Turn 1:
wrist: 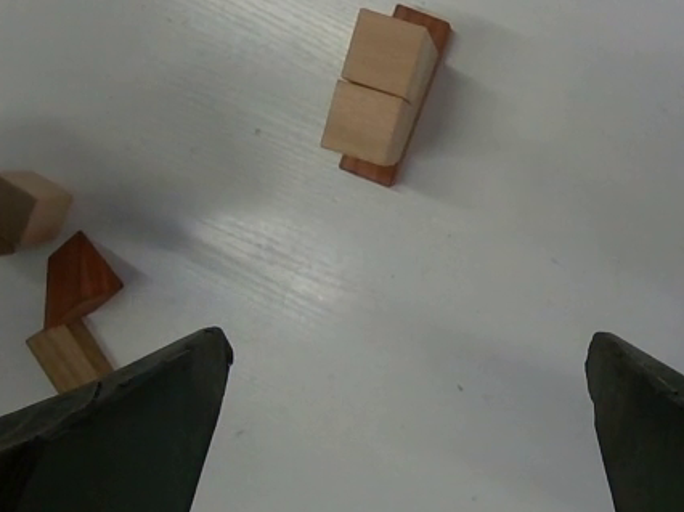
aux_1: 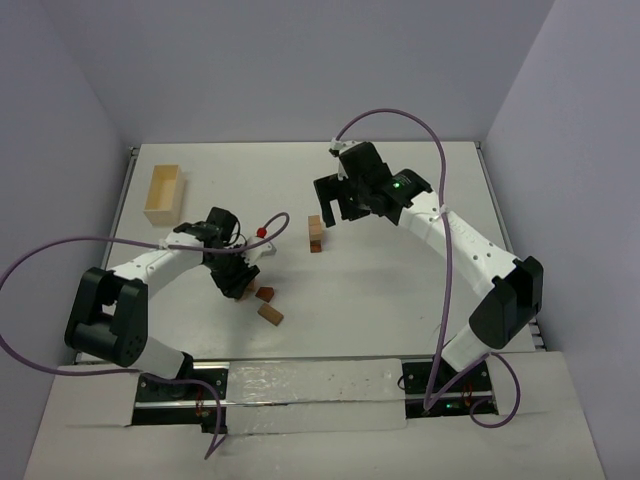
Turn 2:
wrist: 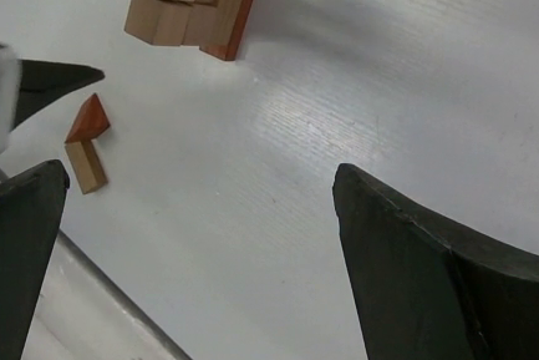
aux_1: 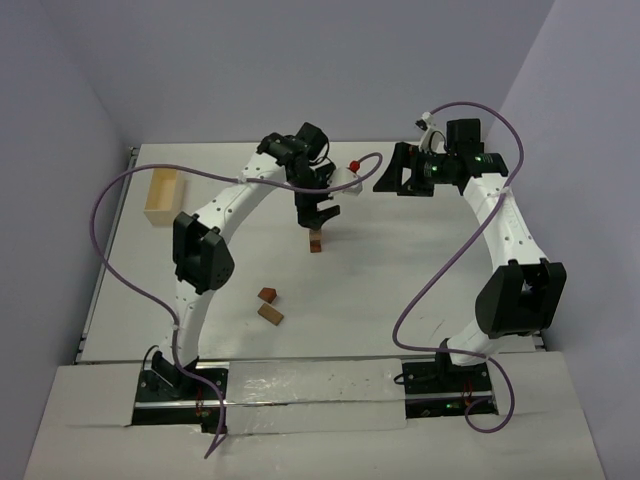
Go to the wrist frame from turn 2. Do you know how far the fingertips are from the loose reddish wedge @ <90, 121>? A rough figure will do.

Around 38 centimeters

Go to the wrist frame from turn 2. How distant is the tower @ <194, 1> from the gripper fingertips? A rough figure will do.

Around 22 centimeters

